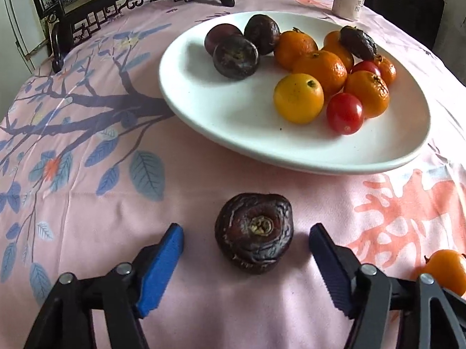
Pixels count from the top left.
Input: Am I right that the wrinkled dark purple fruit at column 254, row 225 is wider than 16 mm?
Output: yes
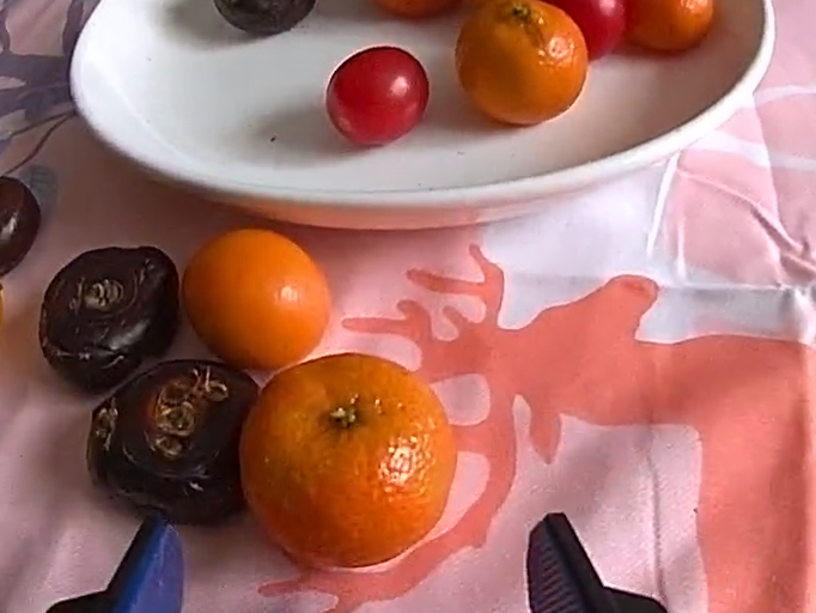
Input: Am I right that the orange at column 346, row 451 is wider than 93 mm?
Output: no
